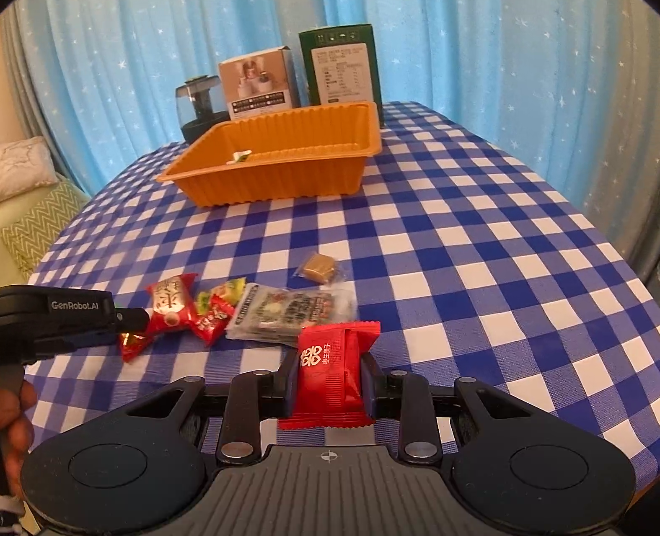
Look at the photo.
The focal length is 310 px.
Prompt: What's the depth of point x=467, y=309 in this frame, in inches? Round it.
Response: 8 in

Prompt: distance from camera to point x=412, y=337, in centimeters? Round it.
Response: 20 cm

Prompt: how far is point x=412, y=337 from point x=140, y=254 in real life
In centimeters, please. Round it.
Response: 33 cm

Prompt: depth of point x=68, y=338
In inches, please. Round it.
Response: 5 in

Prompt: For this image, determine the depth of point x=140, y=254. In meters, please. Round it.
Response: 0.34 m

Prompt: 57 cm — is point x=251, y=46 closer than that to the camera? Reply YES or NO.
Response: NO

